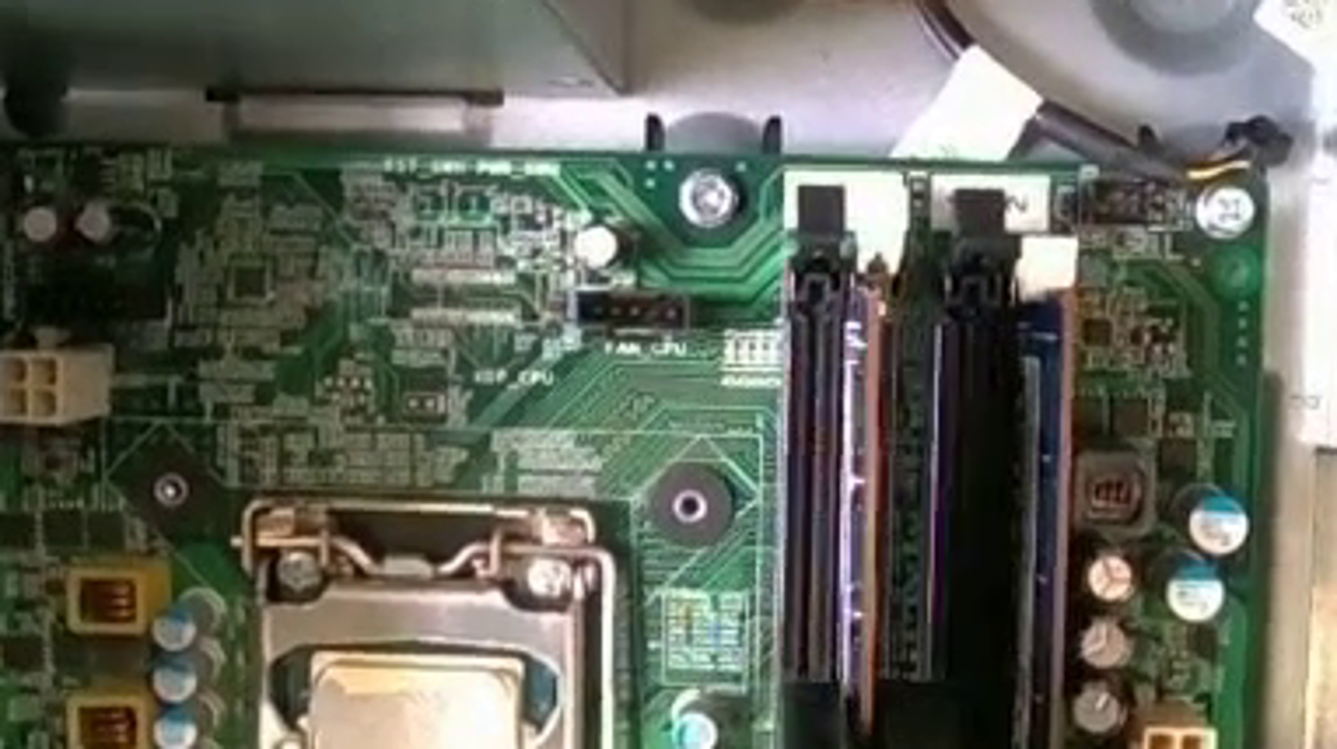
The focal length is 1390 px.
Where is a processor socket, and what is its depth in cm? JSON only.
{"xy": [432, 638], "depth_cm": 19.4}
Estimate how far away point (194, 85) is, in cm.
20.0
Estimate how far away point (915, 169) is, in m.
0.196
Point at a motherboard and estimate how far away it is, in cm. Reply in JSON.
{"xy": [162, 544], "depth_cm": 19.9}
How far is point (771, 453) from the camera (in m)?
0.197
